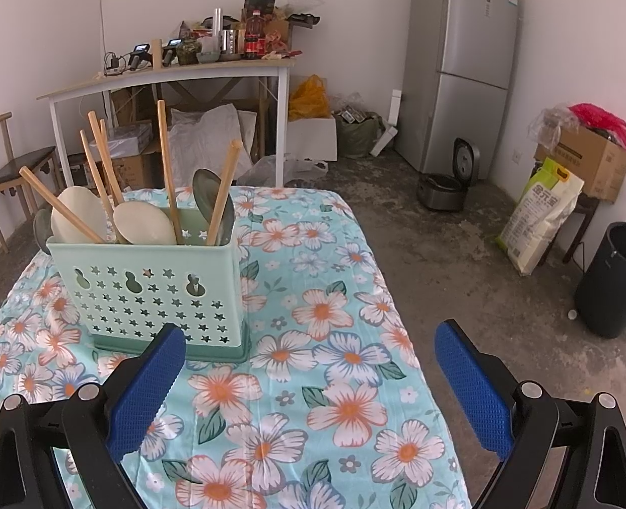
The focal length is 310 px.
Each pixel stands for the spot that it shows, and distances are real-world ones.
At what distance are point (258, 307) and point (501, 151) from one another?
87.84 inches

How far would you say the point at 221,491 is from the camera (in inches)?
7.23

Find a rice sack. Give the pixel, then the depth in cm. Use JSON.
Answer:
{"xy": [540, 212], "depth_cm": 108.1}

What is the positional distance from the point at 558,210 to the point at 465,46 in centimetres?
115.1

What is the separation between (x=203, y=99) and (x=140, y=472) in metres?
2.150

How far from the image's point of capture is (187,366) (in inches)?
10.85

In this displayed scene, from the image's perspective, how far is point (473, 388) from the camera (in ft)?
0.253

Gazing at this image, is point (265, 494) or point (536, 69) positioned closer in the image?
point (265, 494)

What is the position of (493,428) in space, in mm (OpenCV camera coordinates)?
(48, 47, 63)

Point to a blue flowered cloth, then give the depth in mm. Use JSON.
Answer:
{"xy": [329, 363], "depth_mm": 290}

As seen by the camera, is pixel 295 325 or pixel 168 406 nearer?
pixel 168 406

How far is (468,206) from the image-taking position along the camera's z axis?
66.31 inches

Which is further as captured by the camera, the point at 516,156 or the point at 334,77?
the point at 334,77

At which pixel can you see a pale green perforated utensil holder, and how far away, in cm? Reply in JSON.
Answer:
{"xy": [151, 294], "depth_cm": 23.7}

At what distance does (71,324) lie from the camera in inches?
10.97

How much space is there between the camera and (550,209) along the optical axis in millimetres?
1039

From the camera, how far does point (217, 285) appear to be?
0.775 ft

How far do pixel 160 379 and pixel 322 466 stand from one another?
19.0 centimetres

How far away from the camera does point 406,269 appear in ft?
3.941

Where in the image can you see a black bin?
(621, 282)

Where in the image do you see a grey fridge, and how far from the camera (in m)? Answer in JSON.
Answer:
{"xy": [464, 60], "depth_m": 1.451}

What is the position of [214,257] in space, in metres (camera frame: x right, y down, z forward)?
(-0.072, 0.003, 0.220)
